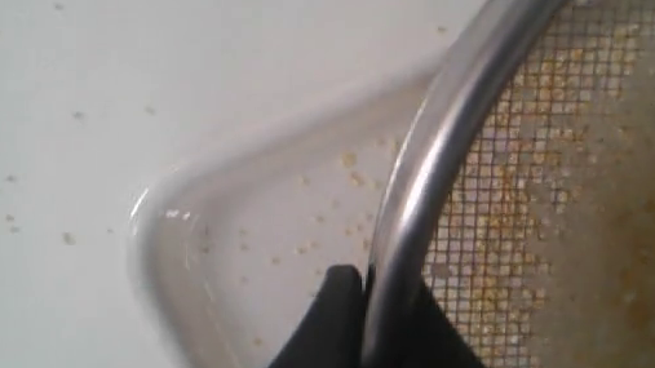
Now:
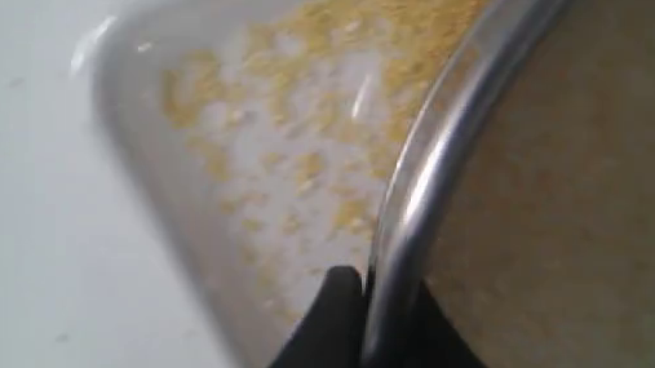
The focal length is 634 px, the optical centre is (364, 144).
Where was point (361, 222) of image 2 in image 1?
hidden
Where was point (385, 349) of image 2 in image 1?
on the gripper
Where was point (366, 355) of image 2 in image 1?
on the gripper
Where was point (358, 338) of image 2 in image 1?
on the gripper
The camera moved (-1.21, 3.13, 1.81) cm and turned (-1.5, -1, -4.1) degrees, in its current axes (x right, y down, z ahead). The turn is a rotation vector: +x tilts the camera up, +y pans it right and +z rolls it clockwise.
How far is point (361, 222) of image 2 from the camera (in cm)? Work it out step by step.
Same point in image 1: hidden, so can't triangulate
Estimated depth ≈ 18.0 cm
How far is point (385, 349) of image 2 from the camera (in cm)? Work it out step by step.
Same point in image 1: it moves with the camera, so can't triangulate
Estimated depth ≈ 8.9 cm
